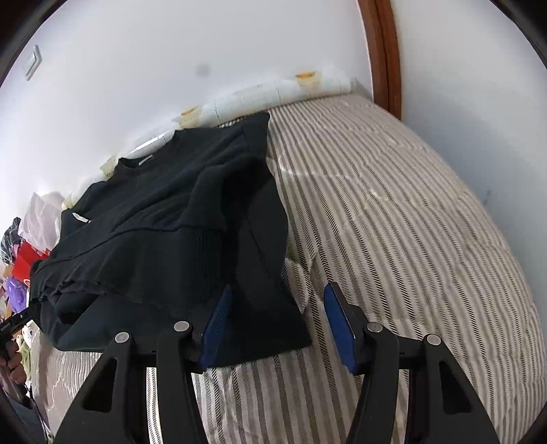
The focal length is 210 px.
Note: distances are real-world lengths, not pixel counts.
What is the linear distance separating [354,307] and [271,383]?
0.080 metres

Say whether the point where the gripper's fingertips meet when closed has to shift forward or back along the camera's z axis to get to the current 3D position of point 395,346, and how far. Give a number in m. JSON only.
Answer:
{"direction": "back", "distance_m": 0.069}

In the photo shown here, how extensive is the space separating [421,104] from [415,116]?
0.133 ft

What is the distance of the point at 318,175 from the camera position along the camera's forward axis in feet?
0.721

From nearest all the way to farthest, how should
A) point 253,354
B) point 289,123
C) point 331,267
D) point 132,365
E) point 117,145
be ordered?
point 132,365 < point 253,354 < point 331,267 < point 289,123 < point 117,145

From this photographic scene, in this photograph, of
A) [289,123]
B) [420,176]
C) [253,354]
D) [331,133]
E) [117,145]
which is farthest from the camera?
[117,145]

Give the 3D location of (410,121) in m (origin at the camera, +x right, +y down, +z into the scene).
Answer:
(0.304, -0.257, 0.367)

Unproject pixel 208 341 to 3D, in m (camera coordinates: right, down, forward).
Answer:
(-0.028, 0.042, 0.072)

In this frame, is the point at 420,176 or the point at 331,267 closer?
the point at 331,267

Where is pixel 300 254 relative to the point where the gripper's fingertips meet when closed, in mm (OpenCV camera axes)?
(16, -19, 39)

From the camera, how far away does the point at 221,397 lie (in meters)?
0.112

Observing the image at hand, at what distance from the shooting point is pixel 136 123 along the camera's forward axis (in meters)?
0.351

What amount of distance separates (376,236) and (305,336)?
9.6 cm

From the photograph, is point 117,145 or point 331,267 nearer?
point 331,267

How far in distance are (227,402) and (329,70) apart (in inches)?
20.98

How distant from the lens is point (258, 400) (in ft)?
0.355

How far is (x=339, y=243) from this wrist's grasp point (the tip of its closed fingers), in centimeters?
6.6

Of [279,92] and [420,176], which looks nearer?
[420,176]

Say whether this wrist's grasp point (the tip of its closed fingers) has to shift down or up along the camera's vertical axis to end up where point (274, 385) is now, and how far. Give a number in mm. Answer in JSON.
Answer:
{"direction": "down", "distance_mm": 64}

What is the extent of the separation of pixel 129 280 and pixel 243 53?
1.398 feet

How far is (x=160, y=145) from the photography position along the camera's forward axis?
37.3 centimetres

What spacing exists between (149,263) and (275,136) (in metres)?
0.245

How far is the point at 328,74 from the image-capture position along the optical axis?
1.062ft

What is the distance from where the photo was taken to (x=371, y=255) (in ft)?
0.497

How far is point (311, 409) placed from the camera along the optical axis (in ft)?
0.319

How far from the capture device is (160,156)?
1.055 feet

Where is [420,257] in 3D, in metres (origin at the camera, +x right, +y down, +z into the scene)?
(0.110, 0.019, 0.137)
